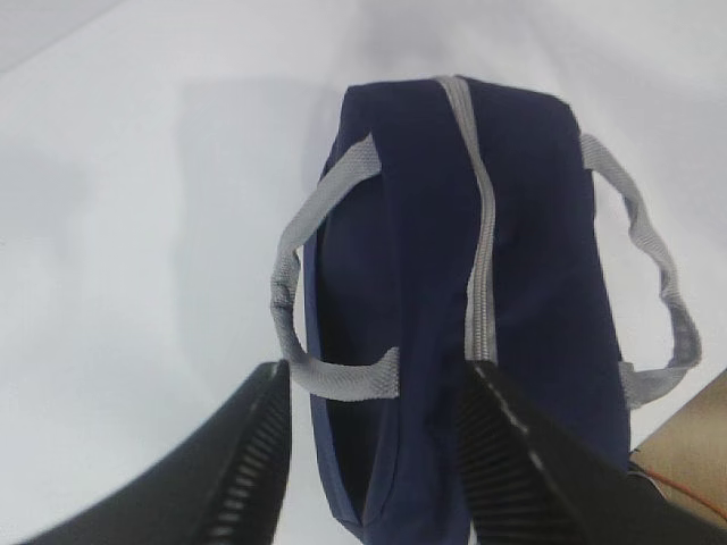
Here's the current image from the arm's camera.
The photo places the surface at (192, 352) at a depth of 46.0 cm.
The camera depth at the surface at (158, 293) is 47.3 cm.
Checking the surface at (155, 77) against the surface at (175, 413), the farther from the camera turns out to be the surface at (155, 77).
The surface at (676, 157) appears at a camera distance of 50.2 cm.
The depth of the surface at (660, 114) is 51.3 cm.
